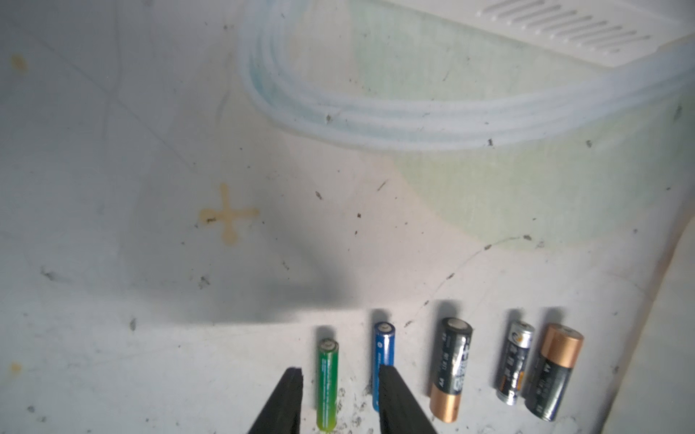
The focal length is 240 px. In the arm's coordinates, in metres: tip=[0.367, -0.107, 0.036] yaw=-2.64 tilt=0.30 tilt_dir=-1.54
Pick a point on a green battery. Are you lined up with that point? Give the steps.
Green battery: pixel (327, 394)
Spot straight below the gripper: (333, 330)
Offset right in the image ≈ -0.004 m
Offset up in the image ≈ -0.026 m
Image right, in the arm's axes = (cos(yaw), sin(yaw)) = (cos(-2.64), sin(-2.64)) = (-0.877, -0.481)
Image up, in the arm's axes = (-sin(yaw), cos(yaw)) = (0.481, -0.877)
Move = offset right × image right + offset up × image up = -0.004 × (-0.877, -0.481) + (-0.026) × (0.481, -0.877) = (-0.009, 0.025) m
Goal = tip + move = (0.367, -0.107) + (-0.009, 0.025) = (0.358, -0.082) m
Distance to move = √((-0.009)² + 0.025²) = 0.027 m
Lined up (within 0.02 m)? 0.027 ≥ 0.02, so no
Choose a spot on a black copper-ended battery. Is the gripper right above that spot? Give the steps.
Black copper-ended battery: pixel (563, 341)
Spot straight below the gripper: (333, 330)
Offset right in the image ≈ 0.118 m
Offset up in the image ≈ -0.009 m
Image right, in the arm's axes = (cos(yaw), sin(yaw)) = (cos(-2.64), sin(-2.64)) = (-0.877, -0.481)
Image up, in the arm's axes = (-sin(yaw), cos(yaw)) = (0.481, -0.877)
Move = offset right × image right + offset up × image up = 0.118 × (-0.877, -0.481) + (-0.009) × (0.481, -0.877) = (-0.108, -0.049) m
Goal = tip + move = (0.367, -0.107) + (-0.108, -0.049) = (0.259, -0.156) m
Distance to move = √((-0.108)² + (-0.049)²) = 0.119 m
Lined up (within 0.02 m)? 0.119 ≥ 0.02, so no
